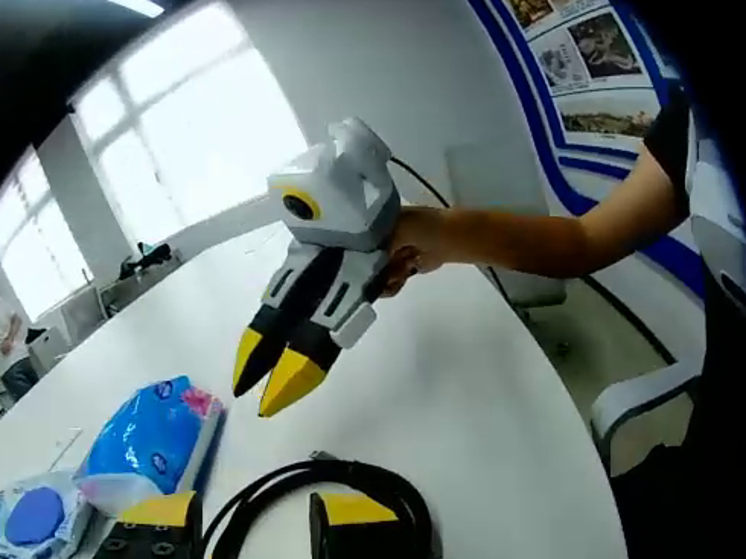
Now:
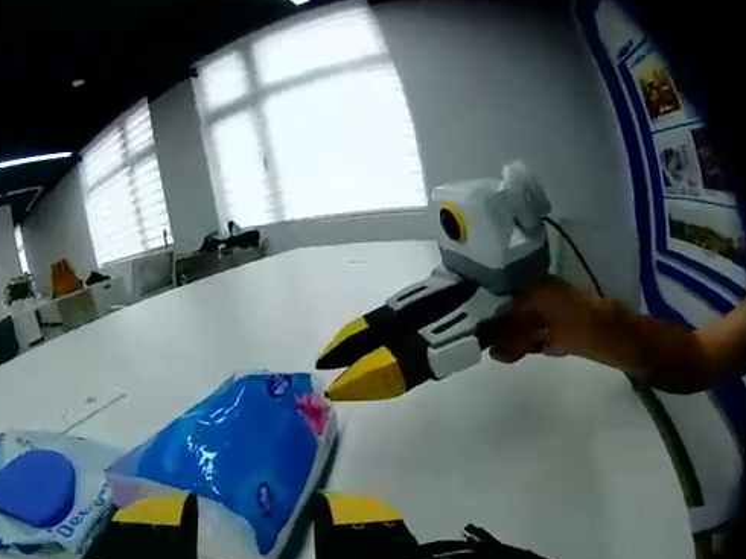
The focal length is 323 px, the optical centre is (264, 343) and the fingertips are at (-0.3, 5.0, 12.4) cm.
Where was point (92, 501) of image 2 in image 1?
[73, 507]
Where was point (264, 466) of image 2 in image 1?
[159, 444]
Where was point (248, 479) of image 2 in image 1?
[150, 453]
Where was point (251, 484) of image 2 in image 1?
[147, 455]
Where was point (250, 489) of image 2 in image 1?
[146, 458]
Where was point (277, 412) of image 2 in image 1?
[168, 407]
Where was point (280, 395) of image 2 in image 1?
[168, 396]
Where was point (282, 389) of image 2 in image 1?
[167, 392]
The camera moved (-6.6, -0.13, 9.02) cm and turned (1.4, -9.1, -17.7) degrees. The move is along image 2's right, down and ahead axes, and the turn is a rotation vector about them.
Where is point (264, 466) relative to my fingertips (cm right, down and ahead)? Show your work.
Same point in image 1: (159, 444)
Lens distortion: too large to triangulate
Depth by eye ≈ 15.6 cm
Right of the camera ≈ 0.0 cm
Down from the camera ≈ 6.3 cm
Offset = (right, down, depth) - fingertips = (0.0, 6.3, 15.6) - (-0.3, 5.0, 12.4) = (0.3, 1.3, 3.2) cm
Between the fingers? no
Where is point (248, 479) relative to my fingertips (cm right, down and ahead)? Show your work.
Same point in image 1: (150, 453)
Lens distortion: too large to triangulate
Depth by eye ≈ 14.5 cm
Right of the camera ≈ -0.8 cm
Down from the camera ≈ 6.5 cm
Offset = (right, down, depth) - fingertips = (-0.8, 6.5, 14.5) - (-0.3, 5.0, 12.4) = (-0.5, 1.5, 2.1) cm
Between the fingers? no
